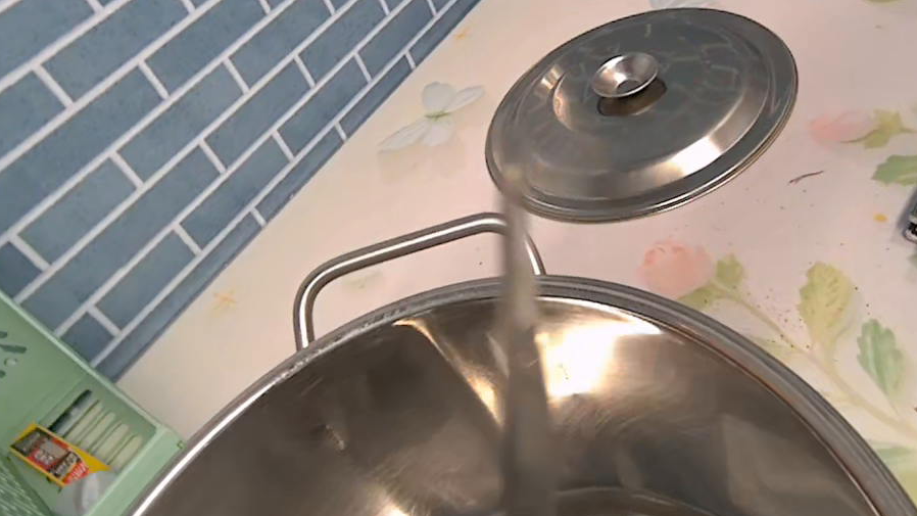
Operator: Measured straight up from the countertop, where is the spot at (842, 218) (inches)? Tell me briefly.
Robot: It's 0.0 inches up.
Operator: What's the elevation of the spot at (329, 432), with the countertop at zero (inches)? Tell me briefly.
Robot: It's 5.6 inches up.
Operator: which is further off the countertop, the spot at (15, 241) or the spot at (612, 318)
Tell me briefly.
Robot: It's the spot at (612, 318).
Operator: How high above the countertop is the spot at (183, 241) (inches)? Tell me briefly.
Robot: Its height is 1.0 inches.
